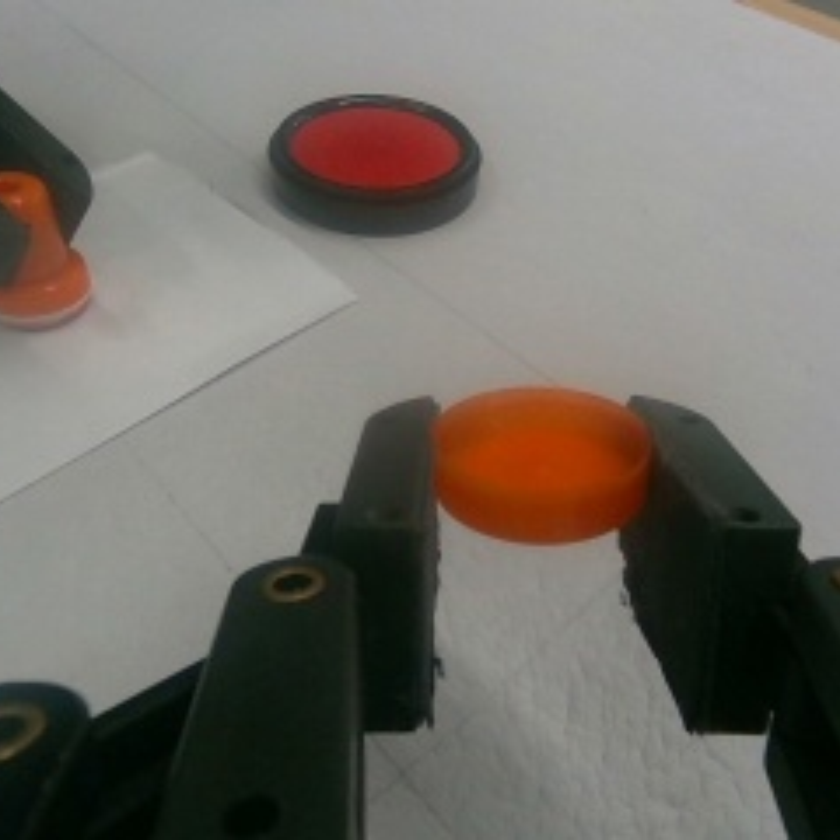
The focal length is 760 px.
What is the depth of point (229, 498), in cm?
16.5
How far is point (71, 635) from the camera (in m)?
0.142
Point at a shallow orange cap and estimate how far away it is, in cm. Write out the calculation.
Pixel: (47, 295)
Edges: (33, 175), (37, 326)
Span in pixels = √((37 − 33)² + (326 − 175)²) = 151 px
Physical span ≈ 3.6 cm
Distance from the camera = focal length × physical span ÷ span in pixels = 760 × 3.6 ÷ 151 = 18.1 cm
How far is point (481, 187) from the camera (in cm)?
25.8
